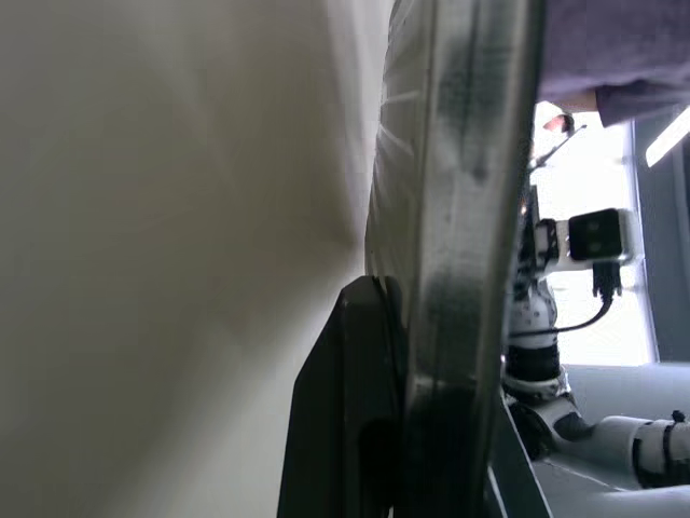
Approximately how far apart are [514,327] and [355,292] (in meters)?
0.34

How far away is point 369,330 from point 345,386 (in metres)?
0.01

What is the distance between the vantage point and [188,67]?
0.370 feet

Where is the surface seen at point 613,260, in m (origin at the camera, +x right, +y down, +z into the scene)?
(0.209, 0.000, 0.327)

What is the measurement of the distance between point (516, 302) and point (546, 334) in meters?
0.05

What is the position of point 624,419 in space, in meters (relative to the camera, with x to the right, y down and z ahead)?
(0.243, 0.138, 0.364)

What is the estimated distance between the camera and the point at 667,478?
32.5 centimetres

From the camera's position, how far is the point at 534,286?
36.0 centimetres

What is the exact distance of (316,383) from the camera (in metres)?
0.07

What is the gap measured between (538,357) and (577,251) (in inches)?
4.39

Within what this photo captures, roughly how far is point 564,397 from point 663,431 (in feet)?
0.25

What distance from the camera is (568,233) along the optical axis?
0.34 metres

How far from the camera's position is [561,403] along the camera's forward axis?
0.39 m

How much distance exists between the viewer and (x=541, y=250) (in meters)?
0.35

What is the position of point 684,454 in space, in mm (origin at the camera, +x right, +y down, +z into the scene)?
(259, 149, 320)

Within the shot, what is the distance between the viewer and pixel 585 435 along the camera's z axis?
36.9 cm

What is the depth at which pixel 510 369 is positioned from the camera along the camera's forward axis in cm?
40.4
